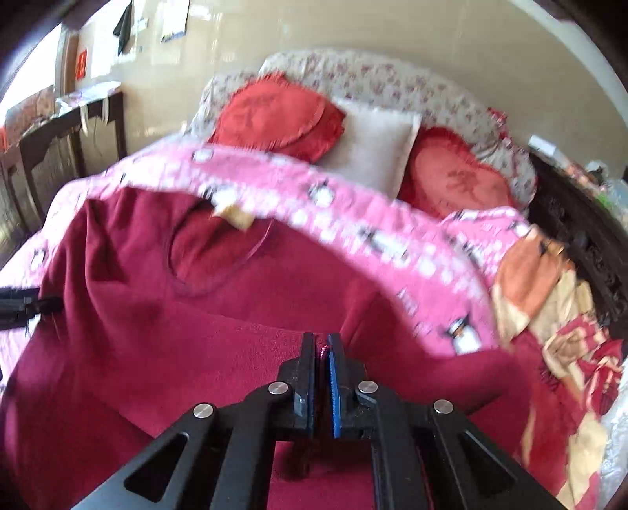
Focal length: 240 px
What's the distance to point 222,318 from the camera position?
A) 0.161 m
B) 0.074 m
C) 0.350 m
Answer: A)
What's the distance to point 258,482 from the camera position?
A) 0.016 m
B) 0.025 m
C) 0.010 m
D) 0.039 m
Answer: D)
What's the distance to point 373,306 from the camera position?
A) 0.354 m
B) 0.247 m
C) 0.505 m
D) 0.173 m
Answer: D)
